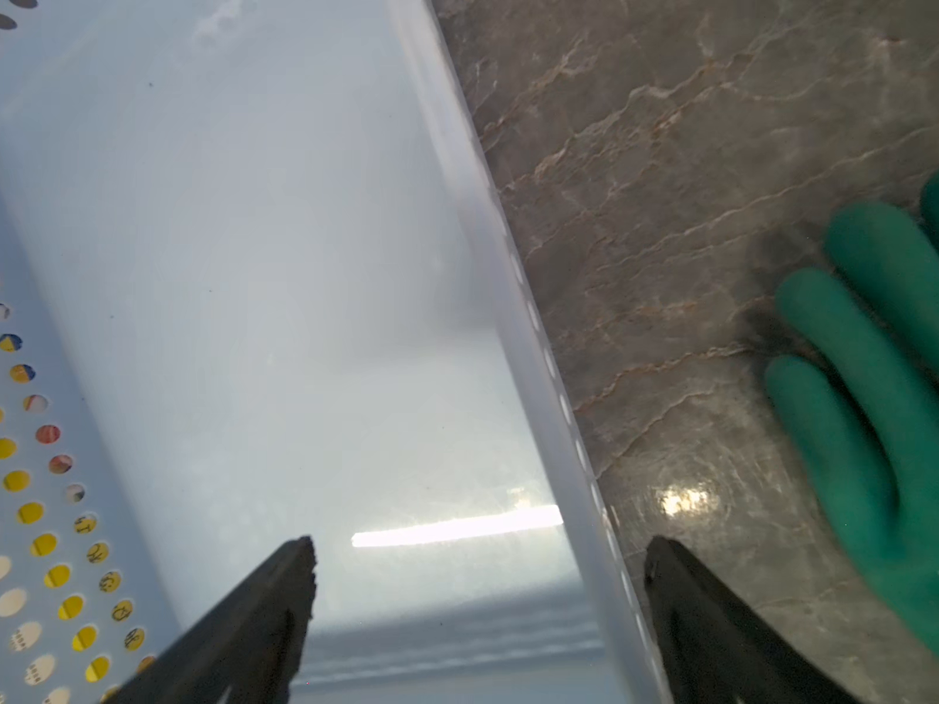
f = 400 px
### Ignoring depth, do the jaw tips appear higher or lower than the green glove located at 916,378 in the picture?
lower

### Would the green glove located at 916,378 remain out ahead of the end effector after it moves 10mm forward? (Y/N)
Y

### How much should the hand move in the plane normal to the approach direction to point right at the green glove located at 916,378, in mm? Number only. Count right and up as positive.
+116, +34

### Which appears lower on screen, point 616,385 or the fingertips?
the fingertips

